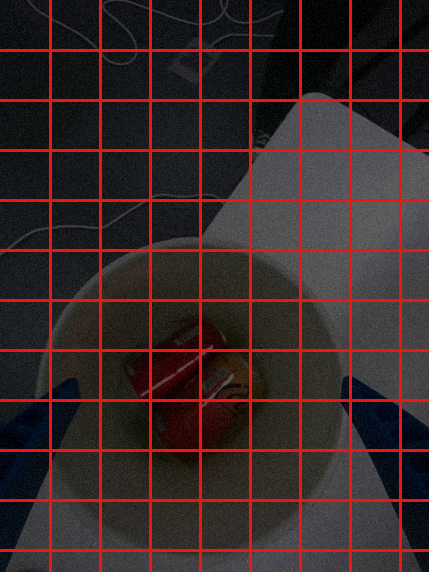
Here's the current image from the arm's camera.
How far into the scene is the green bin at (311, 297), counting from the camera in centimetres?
24.7
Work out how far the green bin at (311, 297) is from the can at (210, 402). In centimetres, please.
15.6
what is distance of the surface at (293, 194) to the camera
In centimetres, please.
56.2
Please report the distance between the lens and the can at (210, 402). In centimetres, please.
33.8
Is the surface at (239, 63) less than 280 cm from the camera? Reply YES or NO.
YES
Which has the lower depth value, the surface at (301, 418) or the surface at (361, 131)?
surface at (301, 418)
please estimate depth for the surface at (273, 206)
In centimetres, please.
55.2
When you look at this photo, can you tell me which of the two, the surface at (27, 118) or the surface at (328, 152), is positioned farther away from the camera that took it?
surface at (27, 118)
